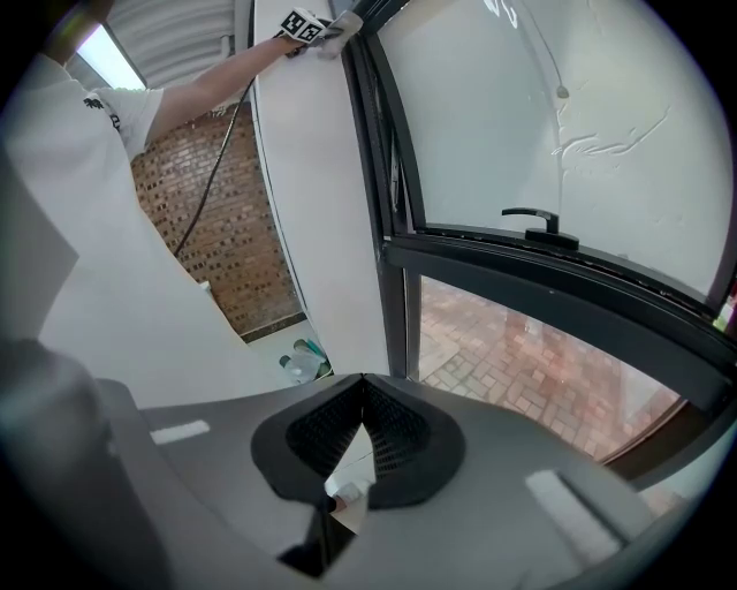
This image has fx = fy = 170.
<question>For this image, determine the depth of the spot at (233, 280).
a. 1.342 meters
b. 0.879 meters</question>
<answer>a</answer>
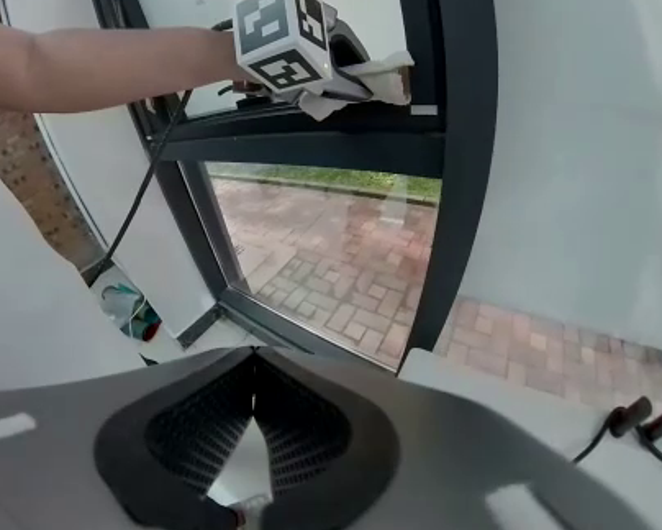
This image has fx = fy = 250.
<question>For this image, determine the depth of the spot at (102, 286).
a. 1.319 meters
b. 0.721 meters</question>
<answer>a</answer>
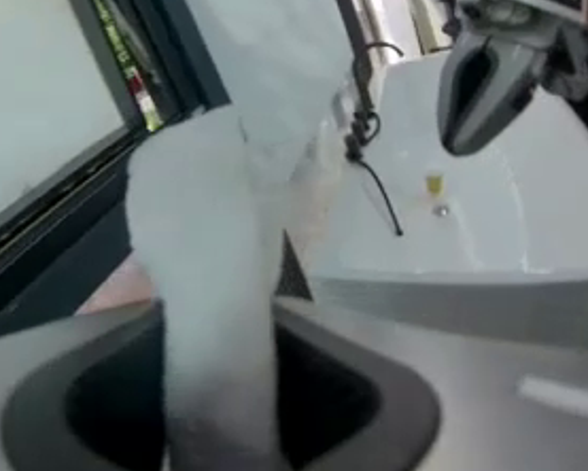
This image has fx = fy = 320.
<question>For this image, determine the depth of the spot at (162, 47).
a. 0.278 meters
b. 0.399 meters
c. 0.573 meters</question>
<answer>b</answer>
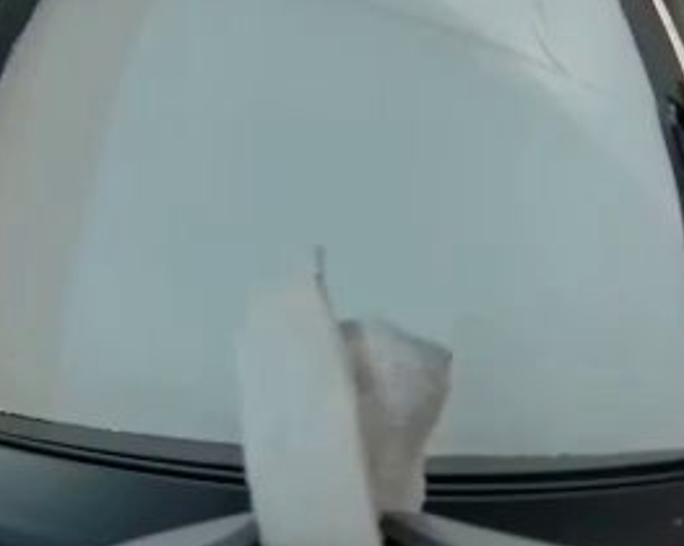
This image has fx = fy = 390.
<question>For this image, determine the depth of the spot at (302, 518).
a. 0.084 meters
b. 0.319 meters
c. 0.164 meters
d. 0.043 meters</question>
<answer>a</answer>
